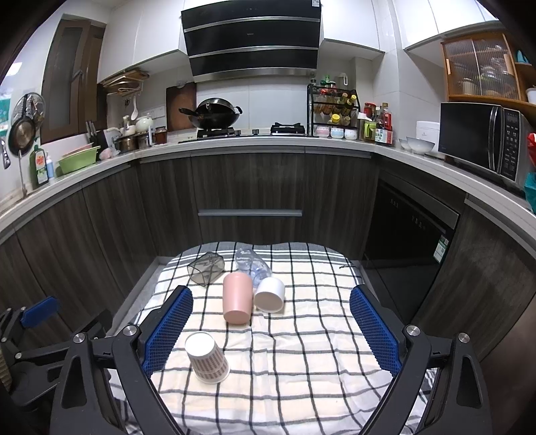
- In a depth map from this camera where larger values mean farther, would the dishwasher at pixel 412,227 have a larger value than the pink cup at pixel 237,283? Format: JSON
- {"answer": "yes"}
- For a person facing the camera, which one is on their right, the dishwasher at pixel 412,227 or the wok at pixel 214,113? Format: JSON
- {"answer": "the wok"}
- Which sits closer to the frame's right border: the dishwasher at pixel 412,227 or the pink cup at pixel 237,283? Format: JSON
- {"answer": "the dishwasher"}
